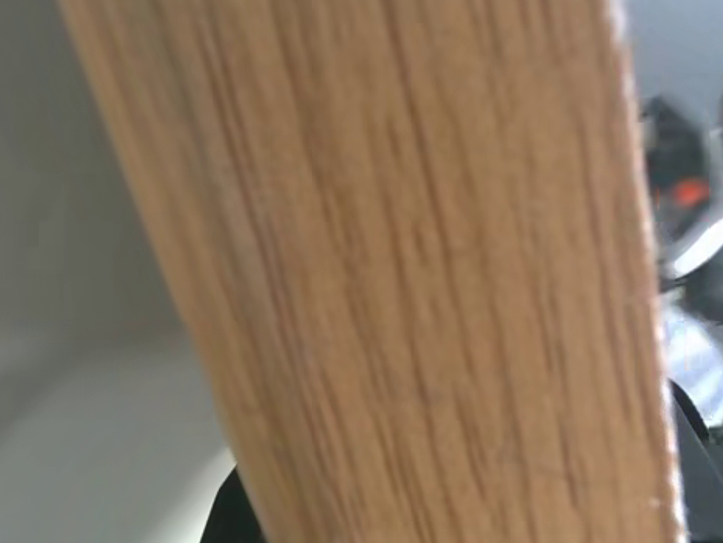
1. Give me the depth of point 210,373. (Unit: cm) Leave out the unit.
5.6
2. Along the viewing direction, how far away is point 321,402 (cm)? Leave out the unit.
5.5
3. Estimate the distance that separates point 334,466 and point 238,93. (Unit: cm) Leave out the unit.
3.3
4. How far away does point 348,483 sit from the point where this was shot (cm)? Leave out the unit.
5.6
5. What is the distance between the camera and point 491,247 (cm)? Leave out the unit.
5.1
6. dist point 560,523 to point 210,373 (cm)? Leave out the unit.
3.5
7. Point 560,523 — depth (cm)? Leave out the unit.
5.3
8. Does point 238,93 fall at a range of less than 4 centimetres from the camera? Write 1 for yes and 0 for no.
0
